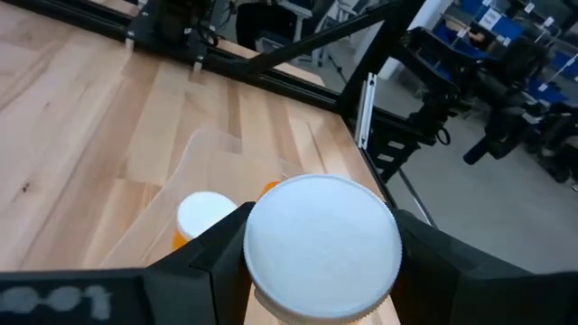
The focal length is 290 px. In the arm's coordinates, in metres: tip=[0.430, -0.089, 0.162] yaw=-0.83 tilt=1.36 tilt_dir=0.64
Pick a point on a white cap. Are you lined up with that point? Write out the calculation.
White cap: pixel (324, 246)
Where the gripper would land if it went straight down: (318, 216)
Offset right in the picture ≈ -0.005 m, after correcting for the viewing angle (in raw pixels, the point is right of the landing spot)
Offset up in the picture ≈ -0.023 m
Picture right, in the arm's axes = (cos(yaw), sin(yaw)) = (cos(-0.83), sin(-0.83)) = (0.675, -0.738)
Picture up, in the arm's axes = (-sin(yaw), cos(yaw)) = (0.738, 0.675)
Move = offset right · picture right + offset up · picture up = -0.005 · (0.675, -0.738) + (-0.023) · (0.738, 0.675) = (-0.020, -0.012) m
Goal = tip + move = (0.430, -0.089) + (-0.020, -0.012) = (0.410, -0.101) m
Length of the move = √((-0.020)² + (-0.012)²) = 0.023 m
Lined up (within 0.02 m)? 0.023 ≥ 0.02, so no
